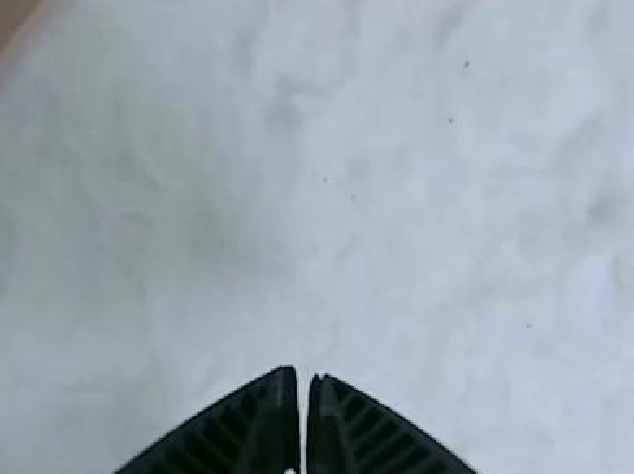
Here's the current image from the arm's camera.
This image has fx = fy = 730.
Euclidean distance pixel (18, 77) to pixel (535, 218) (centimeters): 11.3
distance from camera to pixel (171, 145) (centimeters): 15.6
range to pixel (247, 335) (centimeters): 15.8
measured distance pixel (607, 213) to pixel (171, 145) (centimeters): 9.8
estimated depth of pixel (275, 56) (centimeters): 15.8
